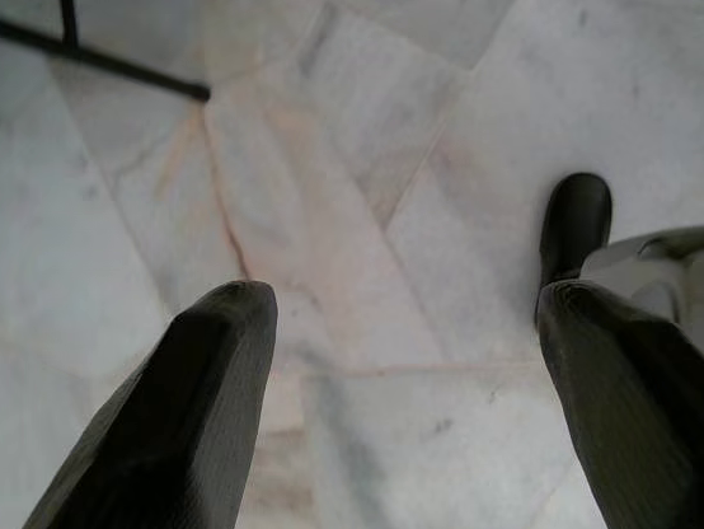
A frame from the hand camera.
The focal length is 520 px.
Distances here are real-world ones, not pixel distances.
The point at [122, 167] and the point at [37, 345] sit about 32.9 cm from each other.
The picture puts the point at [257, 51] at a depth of 66.4 cm.
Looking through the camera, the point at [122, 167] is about 74.3 cm away.
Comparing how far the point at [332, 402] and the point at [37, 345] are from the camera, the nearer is the point at [332, 402].
